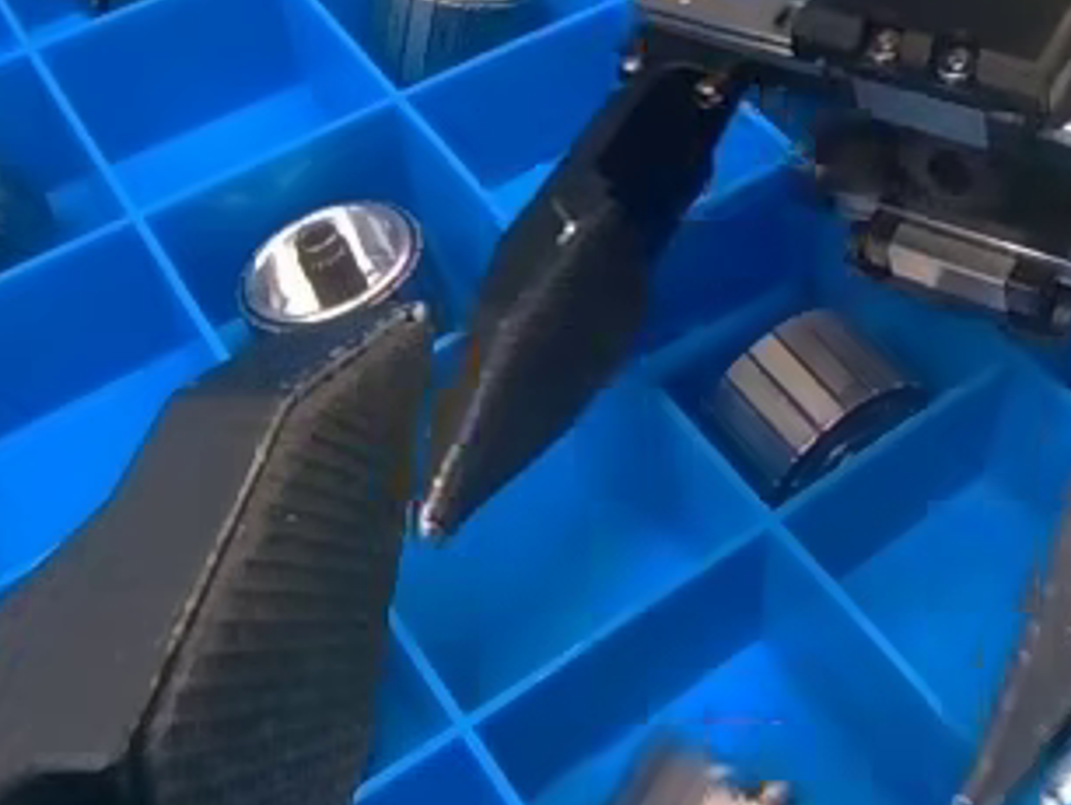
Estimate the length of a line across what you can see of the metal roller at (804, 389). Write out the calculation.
Physical span: about 2.3 cm
Edge pixels: (768, 337), (851, 454)
Span in pixels = sqrt((851 - 768)^2 + (454 - 337)^2) = 143 px
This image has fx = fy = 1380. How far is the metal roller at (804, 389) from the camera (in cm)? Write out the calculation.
Distance from the camera = focal length * physical span / span in pixels = 1380 * 2.3 / 143 = 22.2 cm
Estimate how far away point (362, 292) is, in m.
0.243
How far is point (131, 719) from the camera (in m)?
0.060
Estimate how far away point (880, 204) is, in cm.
19.5
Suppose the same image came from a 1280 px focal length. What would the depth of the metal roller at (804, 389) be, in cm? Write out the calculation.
Distance from the camera = focal length * physical span / span in pixels = 1280 * 2.3 / 143 = 20.6 cm
